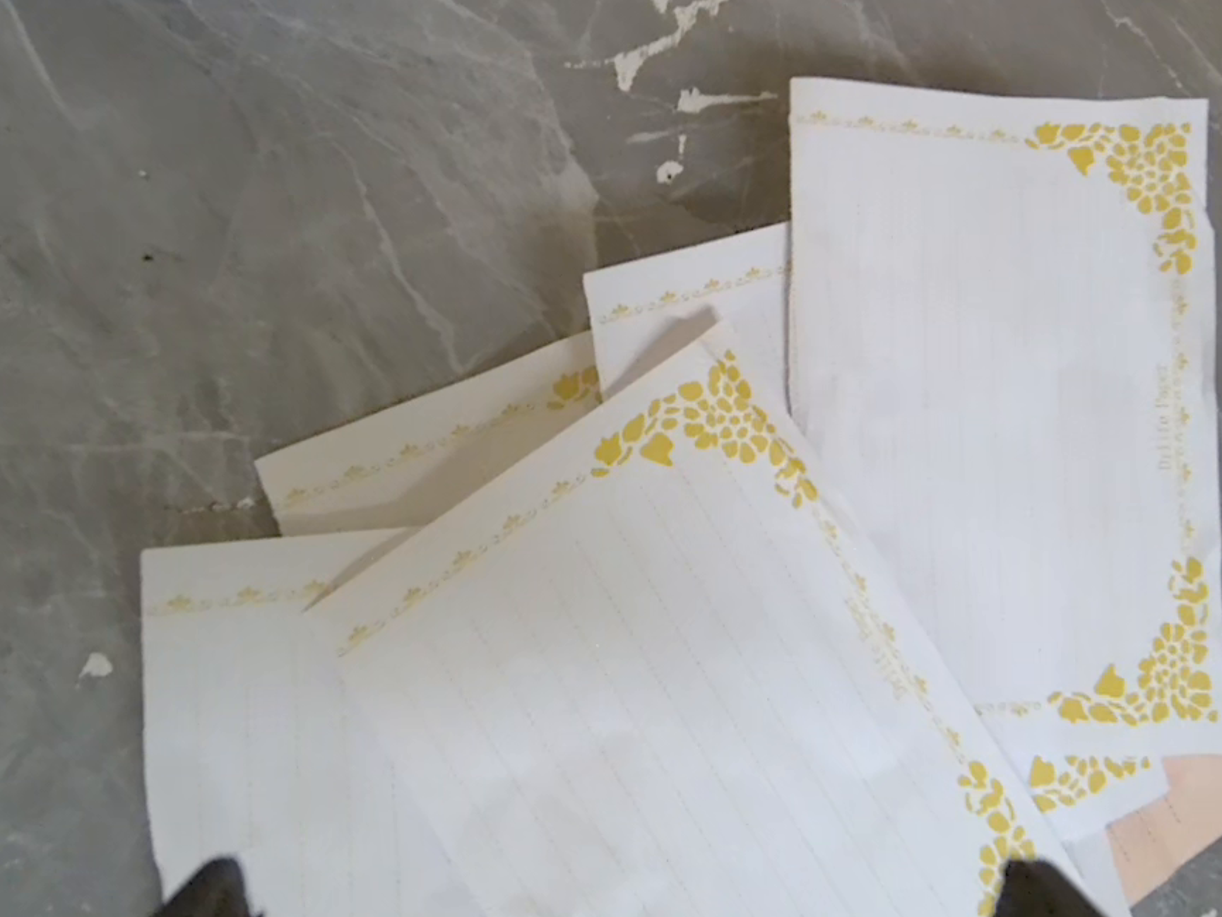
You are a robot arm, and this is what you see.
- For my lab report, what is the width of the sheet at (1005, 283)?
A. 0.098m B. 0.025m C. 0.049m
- A. 0.098m
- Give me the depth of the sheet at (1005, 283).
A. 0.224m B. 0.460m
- A. 0.224m
